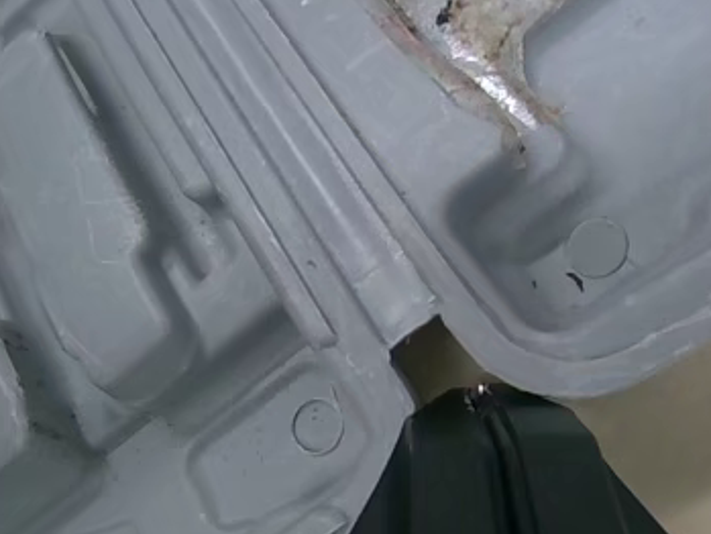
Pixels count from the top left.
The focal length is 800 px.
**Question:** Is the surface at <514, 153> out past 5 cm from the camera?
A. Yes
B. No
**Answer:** A

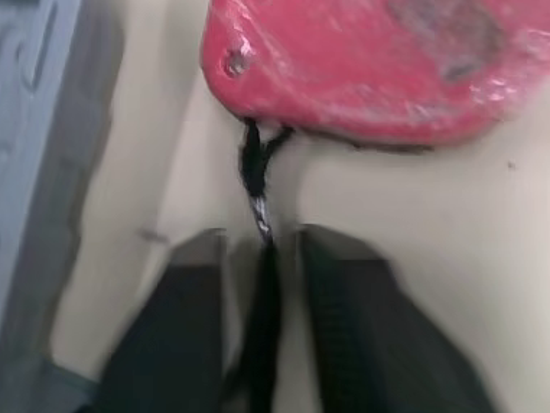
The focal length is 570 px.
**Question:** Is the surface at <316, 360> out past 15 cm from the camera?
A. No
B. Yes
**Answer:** A

